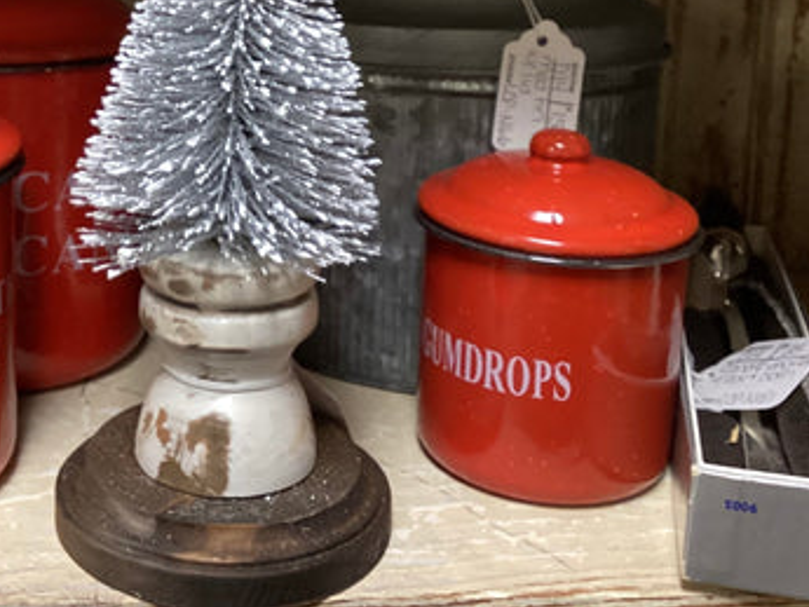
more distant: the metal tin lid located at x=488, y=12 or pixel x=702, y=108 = pixel x=702, y=108
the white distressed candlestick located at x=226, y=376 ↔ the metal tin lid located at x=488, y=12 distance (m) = 0.243
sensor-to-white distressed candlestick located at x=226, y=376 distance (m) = 0.844
